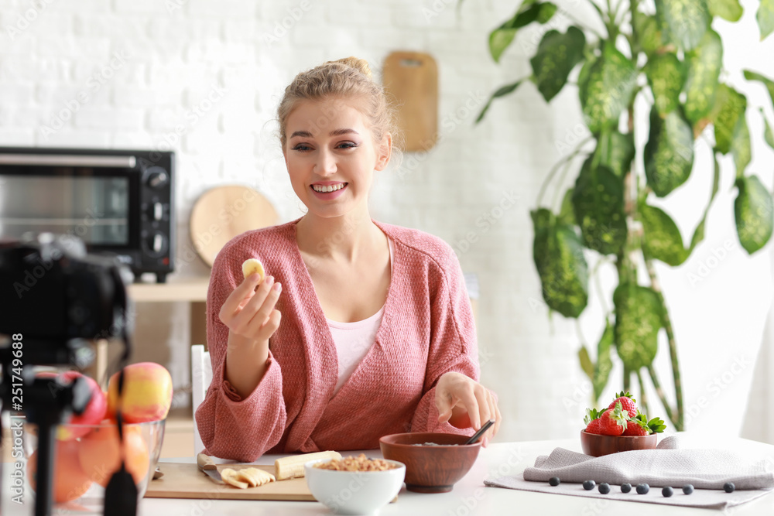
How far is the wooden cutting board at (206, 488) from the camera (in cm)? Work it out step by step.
Edge pixels: (150, 480), (307, 485)
Physical size: about 20.9 cm
Apparent size = sqrt((307 - 150)^2 + (485 - 480)^2) = 157 px
Focal length: about 750 px
Depth = focal length * physical size / apparent size = 750 * 20.9 / 157 = 99.8 cm
